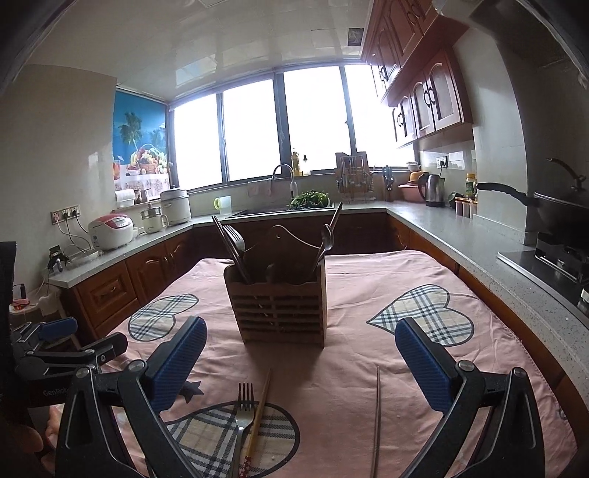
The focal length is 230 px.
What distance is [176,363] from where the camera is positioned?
77 mm

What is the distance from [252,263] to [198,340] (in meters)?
0.281

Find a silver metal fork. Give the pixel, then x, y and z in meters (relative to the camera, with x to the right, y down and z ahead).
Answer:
(243, 410), at (-0.070, 0.199, 0.227)

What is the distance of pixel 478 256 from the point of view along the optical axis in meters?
0.461

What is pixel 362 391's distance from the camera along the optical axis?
24.1 centimetres

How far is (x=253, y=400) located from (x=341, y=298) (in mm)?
295

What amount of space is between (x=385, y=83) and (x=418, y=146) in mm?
811

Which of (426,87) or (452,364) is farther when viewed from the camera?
(426,87)

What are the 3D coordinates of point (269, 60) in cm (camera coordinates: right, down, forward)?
(-29.4, -189.7, 162.7)

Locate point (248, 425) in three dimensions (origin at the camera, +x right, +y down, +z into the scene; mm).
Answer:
(-60, 205, 206)

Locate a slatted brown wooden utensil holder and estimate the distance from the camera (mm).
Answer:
[277,305], 332 mm

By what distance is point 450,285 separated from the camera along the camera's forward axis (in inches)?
17.47

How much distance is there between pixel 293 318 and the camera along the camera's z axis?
0.336m

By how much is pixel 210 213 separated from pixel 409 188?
74.41 inches

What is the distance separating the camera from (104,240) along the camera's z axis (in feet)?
3.308

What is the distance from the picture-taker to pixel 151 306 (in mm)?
492

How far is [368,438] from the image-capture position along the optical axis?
0.173m

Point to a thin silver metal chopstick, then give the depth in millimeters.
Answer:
(377, 418), 196 millimeters

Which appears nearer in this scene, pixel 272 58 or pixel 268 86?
pixel 272 58

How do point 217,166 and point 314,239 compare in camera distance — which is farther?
point 217,166
